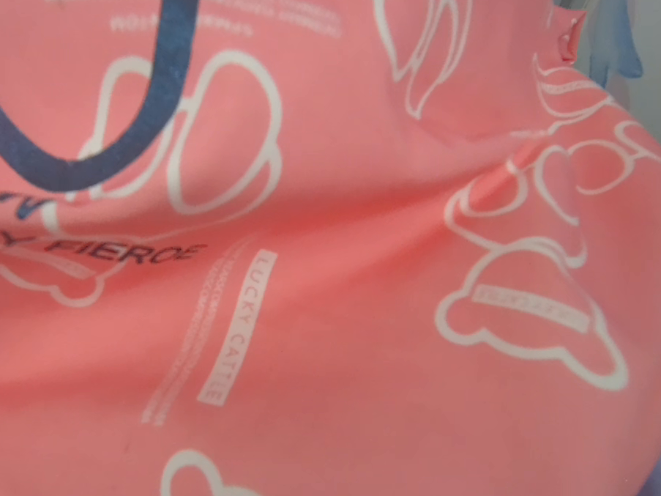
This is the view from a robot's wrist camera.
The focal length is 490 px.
quick q: the spot at pixel x=471, y=2 farther from cam than the spot at pixel x=105, y=248? yep
how far is the spot at pixel x=344, y=59 from the spot at pixel x=143, y=20 in real life
I need it in millimetres. No need to be exact. Don't use digits. thirty-six millimetres
If you stretched a string from the spot at pixel x=183, y=123 straight to the spot at pixel x=471, y=2, how long would it be, in millimetres? No need to be exact. Don't use digits. seventy-nine millimetres
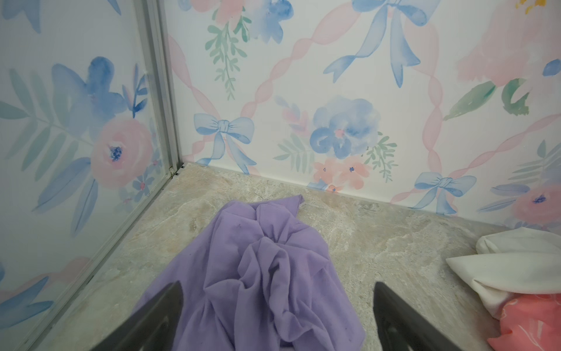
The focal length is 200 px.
quick q: the spot at pixel x=239, y=11 farther from cam than the spot at pixel x=472, y=161? nope
how far is the spot at pixel x=239, y=11 from the spot at pixel x=392, y=239 in real life
I need it in millimetres. No need to be exact. Don't use digits. five hundred ten millimetres
If you stretched a string from the spot at pixel x=267, y=71 straight to the spot at pixel x=472, y=161, how long would it be, in millimetres? No need to be exact. Don't use digits. five hundred thirteen millimetres
